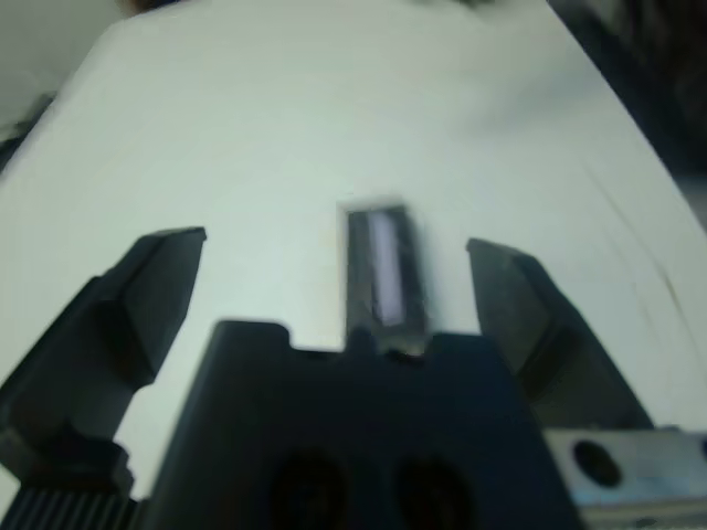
Check: point <295, 52> nearer than 9 inches to camera?
A. No
B. Yes
-> A
Check: point <340, 274> nearer than 20 inches to camera?
A. No
B. Yes
-> B
Check: point <600, 283> nearer than 20 inches to camera?
A. Yes
B. No
-> A
Check: point <621, 95> nearer than 26 inches to camera?
A. Yes
B. No
-> A
Check: point <336, 78> nearer than 10 inches to camera?
A. No
B. Yes
-> A
Check: point <457, 126> nearer than 20 inches to camera?
A. Yes
B. No
-> A
Estimate how far point <600, 283> lies from point <336, 78> in the physical scene.
A. 57.3 inches
B. 16.3 inches
C. 30.6 inches
D. 8.7 inches
-> B
